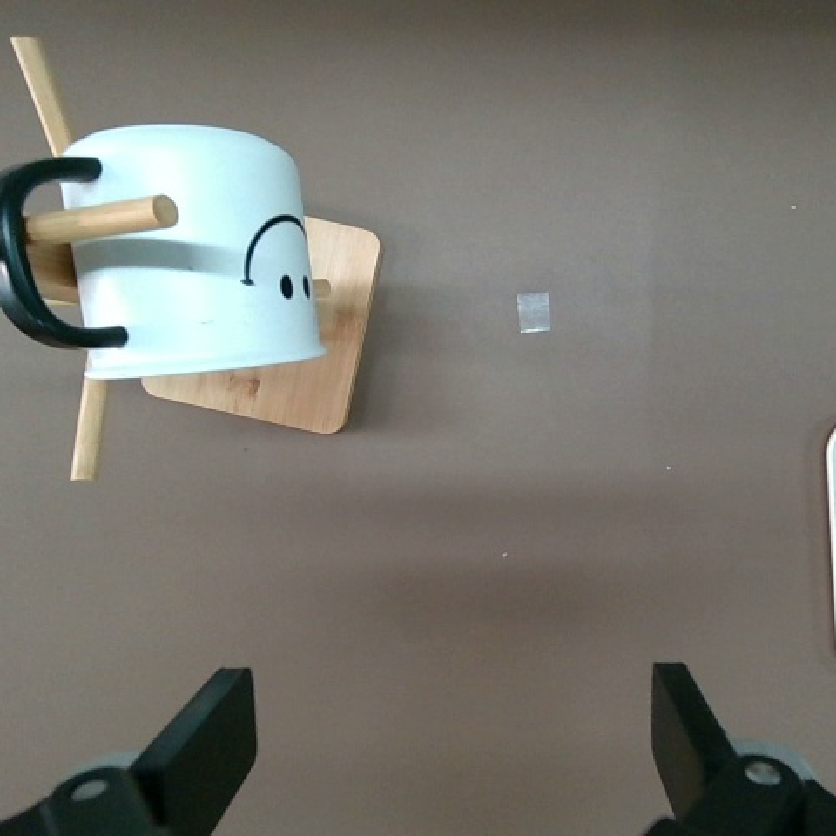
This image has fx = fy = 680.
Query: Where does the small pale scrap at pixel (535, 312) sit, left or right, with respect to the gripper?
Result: Right
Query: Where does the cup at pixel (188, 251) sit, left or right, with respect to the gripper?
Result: Left
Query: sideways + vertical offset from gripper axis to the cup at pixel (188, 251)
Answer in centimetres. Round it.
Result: Left 10cm, up 12cm
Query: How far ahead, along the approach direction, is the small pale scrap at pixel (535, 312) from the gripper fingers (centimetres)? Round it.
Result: About 38cm
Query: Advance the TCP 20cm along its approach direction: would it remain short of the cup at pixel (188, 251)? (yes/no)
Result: No
